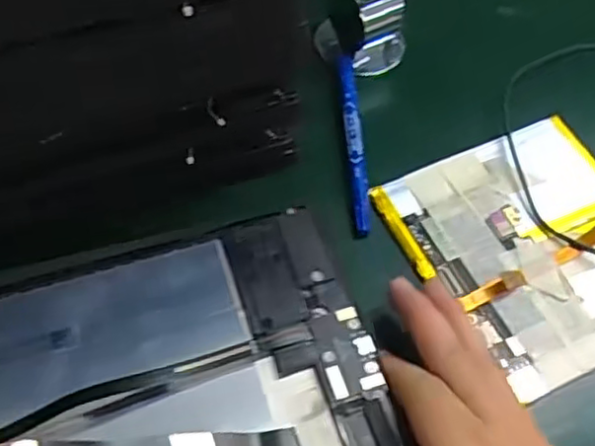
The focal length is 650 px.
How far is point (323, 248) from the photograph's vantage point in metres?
0.295

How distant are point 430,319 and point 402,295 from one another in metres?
0.017

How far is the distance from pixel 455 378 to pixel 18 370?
0.569ft

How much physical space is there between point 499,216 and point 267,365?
148mm

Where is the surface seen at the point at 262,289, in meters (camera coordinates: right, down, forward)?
(-0.015, 0.029, 0.286)

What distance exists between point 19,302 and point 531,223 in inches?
9.70

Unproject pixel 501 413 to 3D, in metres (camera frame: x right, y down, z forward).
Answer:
(0.076, 0.071, 0.240)

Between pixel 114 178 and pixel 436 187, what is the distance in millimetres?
181

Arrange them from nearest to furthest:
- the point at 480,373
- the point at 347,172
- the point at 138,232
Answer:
the point at 480,373, the point at 347,172, the point at 138,232

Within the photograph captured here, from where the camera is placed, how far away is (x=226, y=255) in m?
0.295

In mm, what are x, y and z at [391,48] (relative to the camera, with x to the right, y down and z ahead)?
(58, -108, 402)

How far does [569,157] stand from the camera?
1.173 ft

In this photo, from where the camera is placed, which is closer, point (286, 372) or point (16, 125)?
point (286, 372)

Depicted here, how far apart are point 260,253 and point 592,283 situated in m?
0.163

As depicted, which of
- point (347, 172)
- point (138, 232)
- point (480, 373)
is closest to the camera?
point (480, 373)

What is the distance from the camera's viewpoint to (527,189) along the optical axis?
1.122 ft

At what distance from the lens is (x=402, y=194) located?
0.341 metres

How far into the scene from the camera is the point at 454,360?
0.258m

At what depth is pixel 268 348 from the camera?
0.896 feet

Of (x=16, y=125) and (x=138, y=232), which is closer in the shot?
(x=16, y=125)

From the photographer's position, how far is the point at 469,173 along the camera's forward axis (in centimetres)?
34.9

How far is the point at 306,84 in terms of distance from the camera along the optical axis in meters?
0.393

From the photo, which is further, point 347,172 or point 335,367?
point 347,172
